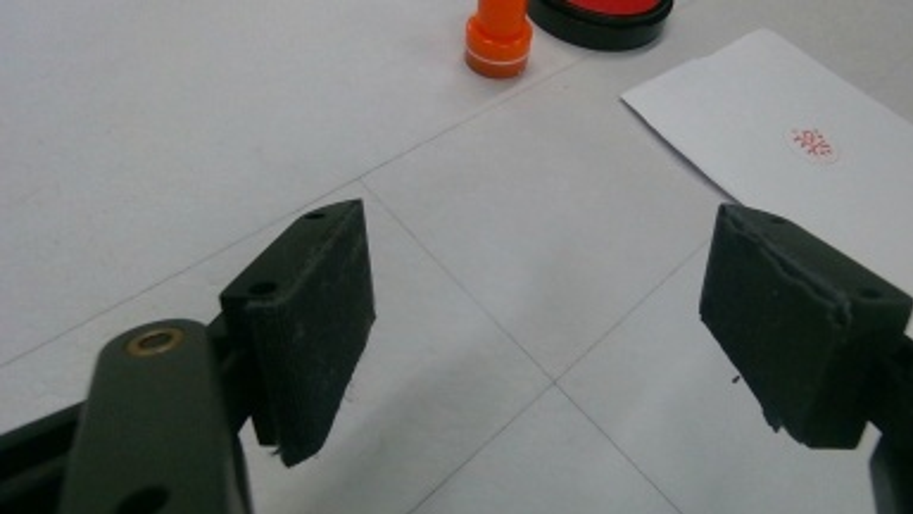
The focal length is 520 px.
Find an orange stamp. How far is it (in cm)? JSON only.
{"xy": [498, 36], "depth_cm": 19.3}
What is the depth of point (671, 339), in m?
0.152
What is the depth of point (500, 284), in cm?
15.4
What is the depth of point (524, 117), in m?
0.193
